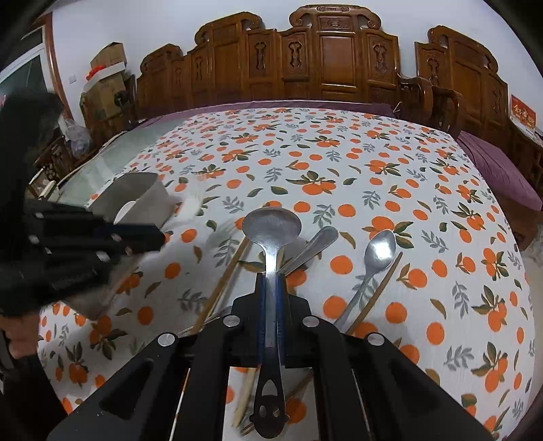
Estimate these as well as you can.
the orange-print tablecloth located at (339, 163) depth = 0.300 meters.
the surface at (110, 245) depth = 0.103 meters.
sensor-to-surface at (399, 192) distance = 0.239 meters.
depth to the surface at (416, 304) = 0.142 meters.
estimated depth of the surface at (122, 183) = 0.277 meters.
